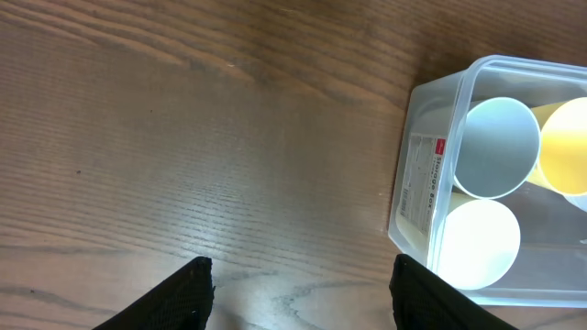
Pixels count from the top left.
how far r the fingers from the white cup at (500, 145)
=> about 234 millimeters
Estimate the straight-line distance from the gripper tips to the yellow cup at (559, 174).
=> about 260 millimeters
